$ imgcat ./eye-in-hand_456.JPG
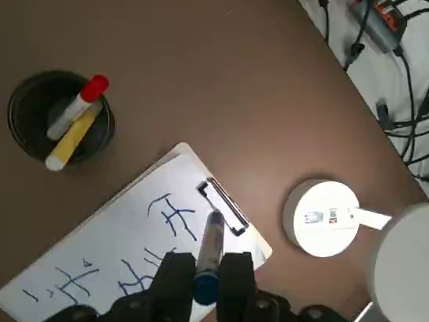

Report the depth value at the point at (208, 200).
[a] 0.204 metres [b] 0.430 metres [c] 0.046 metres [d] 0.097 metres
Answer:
[b] 0.430 metres
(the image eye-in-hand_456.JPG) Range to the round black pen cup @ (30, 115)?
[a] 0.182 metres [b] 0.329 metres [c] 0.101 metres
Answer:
[b] 0.329 metres
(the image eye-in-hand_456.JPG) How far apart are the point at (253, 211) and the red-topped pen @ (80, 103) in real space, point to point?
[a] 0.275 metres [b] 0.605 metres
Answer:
[a] 0.275 metres
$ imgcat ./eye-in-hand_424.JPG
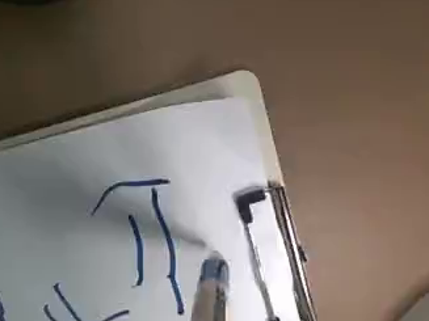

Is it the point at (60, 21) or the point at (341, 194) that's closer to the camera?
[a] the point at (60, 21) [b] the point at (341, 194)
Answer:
[a] the point at (60, 21)
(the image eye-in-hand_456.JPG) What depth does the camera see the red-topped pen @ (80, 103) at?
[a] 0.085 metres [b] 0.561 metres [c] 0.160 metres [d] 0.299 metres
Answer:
[d] 0.299 metres
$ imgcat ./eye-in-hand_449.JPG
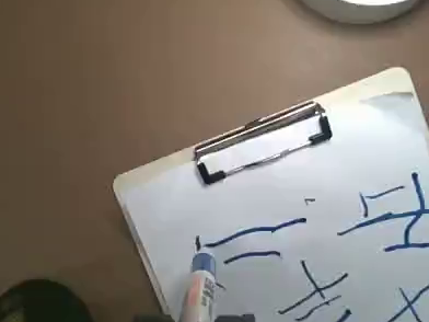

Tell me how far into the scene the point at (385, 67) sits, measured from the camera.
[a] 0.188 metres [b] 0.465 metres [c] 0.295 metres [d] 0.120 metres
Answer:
[c] 0.295 metres
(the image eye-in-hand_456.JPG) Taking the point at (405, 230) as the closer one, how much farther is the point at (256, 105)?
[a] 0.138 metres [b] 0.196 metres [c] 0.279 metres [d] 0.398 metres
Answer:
[b] 0.196 metres
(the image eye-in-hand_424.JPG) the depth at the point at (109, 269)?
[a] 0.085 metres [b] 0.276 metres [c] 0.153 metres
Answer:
[b] 0.276 metres
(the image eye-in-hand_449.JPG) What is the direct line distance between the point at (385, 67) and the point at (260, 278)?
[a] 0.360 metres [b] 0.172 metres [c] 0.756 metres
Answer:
[b] 0.172 metres
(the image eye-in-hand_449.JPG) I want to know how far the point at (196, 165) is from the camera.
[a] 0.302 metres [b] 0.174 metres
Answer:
[a] 0.302 metres
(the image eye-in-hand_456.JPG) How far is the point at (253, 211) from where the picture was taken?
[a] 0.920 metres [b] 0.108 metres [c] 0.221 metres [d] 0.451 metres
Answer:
[d] 0.451 metres
